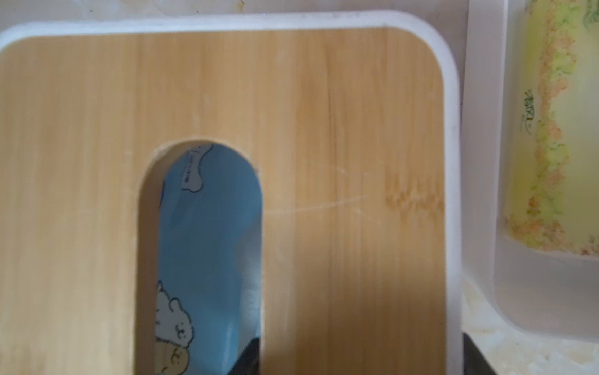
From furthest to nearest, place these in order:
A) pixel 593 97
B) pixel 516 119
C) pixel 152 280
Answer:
pixel 516 119 → pixel 593 97 → pixel 152 280

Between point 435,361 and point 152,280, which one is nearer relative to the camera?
point 435,361

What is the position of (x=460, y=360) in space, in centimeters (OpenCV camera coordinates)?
(3.6, 3.5, 7.4)

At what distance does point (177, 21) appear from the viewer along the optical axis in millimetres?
91

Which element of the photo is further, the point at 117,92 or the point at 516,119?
the point at 516,119

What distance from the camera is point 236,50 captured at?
0.086 m

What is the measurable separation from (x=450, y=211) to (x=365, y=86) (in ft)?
0.109

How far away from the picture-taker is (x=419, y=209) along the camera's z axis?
0.247 ft

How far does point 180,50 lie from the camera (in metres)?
0.090

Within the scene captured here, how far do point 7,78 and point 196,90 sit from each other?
48mm

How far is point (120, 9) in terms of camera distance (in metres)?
0.225

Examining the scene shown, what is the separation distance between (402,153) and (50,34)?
0.093 metres

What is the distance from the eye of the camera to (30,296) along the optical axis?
93 millimetres

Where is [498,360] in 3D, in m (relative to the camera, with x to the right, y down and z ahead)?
(0.114, 0.092, 0.187)

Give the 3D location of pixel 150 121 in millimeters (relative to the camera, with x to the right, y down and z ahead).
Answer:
(-35, -15, 90)

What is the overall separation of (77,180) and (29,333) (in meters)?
0.034

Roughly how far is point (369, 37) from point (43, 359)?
0.103 meters

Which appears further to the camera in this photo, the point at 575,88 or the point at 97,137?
the point at 575,88

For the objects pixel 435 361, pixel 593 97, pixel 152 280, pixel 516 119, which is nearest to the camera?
pixel 435 361

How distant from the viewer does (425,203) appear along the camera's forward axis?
75 mm

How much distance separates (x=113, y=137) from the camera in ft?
0.302

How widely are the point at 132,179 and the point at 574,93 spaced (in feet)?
0.547

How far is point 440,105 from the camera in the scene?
75 millimetres
